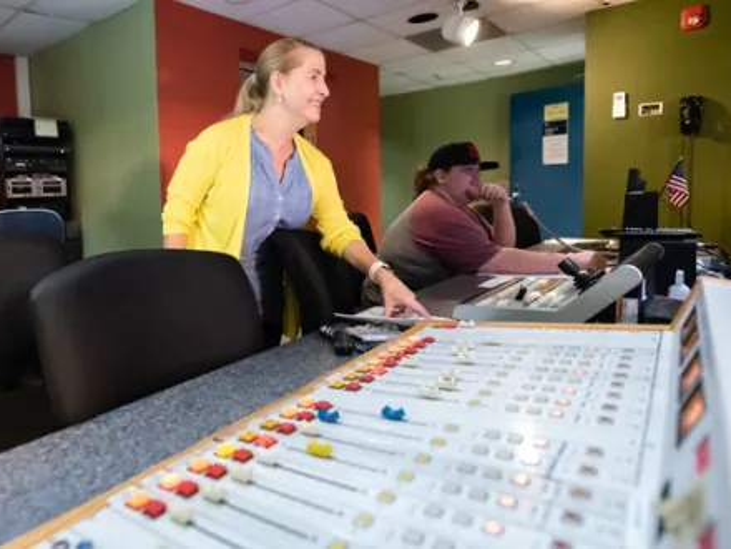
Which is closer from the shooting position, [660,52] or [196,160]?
[196,160]

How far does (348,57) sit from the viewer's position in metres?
5.42

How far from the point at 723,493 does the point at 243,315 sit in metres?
0.94

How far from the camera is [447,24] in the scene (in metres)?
4.08

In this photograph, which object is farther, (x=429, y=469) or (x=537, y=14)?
(x=537, y=14)

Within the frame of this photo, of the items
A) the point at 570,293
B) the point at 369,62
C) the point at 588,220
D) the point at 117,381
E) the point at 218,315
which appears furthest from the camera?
the point at 369,62

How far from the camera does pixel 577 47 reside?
5694 millimetres

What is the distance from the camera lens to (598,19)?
452 centimetres

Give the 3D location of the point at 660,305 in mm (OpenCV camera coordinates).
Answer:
(600, 63, 1252)

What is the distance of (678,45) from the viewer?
421 cm

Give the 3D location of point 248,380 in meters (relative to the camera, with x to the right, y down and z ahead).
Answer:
(-0.17, 0.16, 0.85)

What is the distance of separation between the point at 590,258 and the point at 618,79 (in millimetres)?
2960

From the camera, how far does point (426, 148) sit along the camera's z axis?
7658 millimetres

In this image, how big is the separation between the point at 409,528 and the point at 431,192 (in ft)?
6.73

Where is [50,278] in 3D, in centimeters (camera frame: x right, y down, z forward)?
(-47, 1, 85)

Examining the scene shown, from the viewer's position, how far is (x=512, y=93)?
6.71m

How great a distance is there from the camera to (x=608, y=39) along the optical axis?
449cm

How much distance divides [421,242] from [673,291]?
1041mm

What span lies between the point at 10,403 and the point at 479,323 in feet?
3.82

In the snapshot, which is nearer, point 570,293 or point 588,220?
point 570,293

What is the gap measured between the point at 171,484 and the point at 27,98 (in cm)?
553

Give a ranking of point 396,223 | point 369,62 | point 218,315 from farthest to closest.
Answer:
point 369,62 > point 396,223 > point 218,315

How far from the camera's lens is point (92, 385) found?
840 mm
